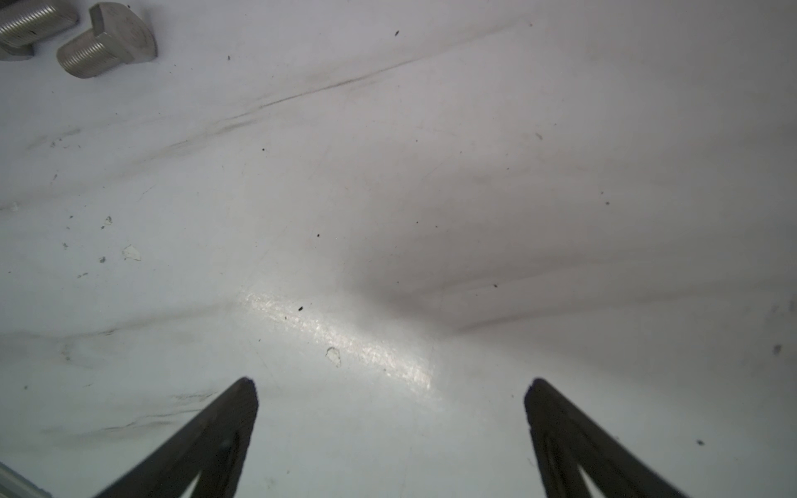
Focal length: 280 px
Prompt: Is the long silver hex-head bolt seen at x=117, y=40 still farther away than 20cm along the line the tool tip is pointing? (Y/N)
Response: N

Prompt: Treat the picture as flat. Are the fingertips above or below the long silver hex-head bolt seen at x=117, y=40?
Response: Below

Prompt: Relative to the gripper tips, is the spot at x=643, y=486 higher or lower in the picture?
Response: Lower

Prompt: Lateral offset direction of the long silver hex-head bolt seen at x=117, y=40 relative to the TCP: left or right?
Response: Left

